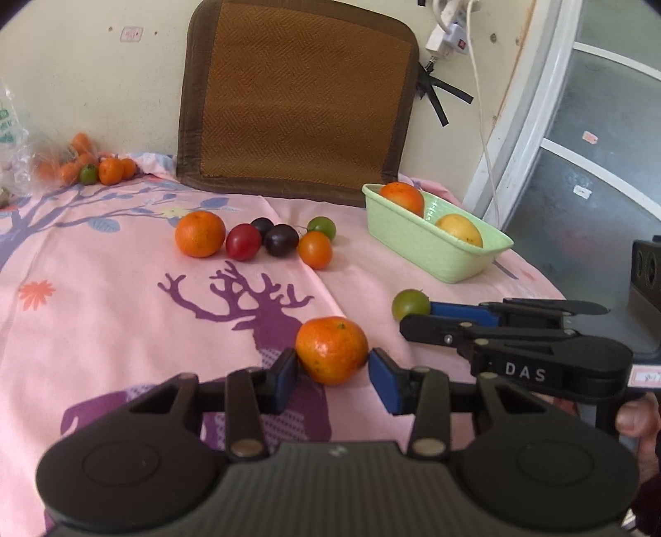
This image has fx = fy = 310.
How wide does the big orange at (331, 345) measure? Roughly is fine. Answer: Around 3cm, I'd say.
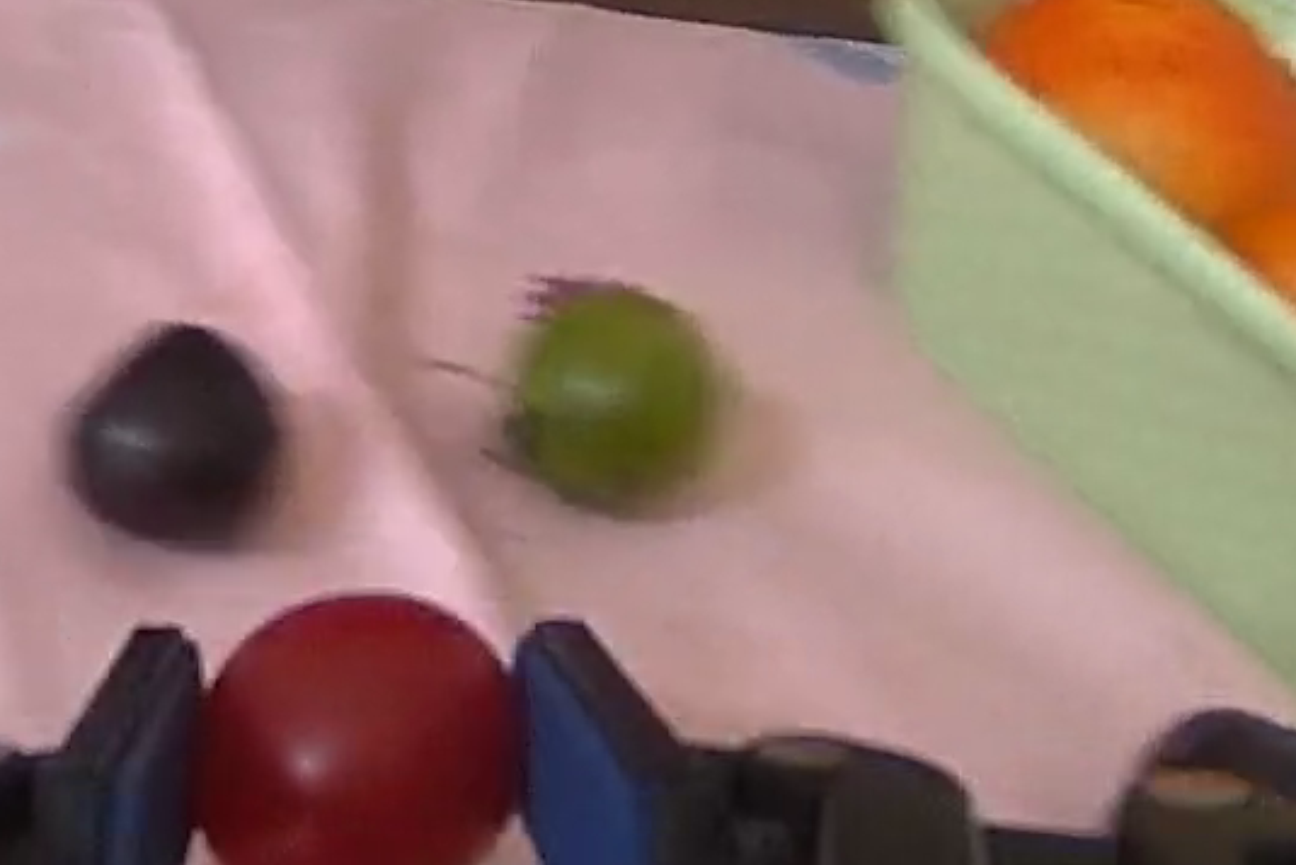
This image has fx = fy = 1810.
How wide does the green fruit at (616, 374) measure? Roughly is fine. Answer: Around 3cm, I'd say.
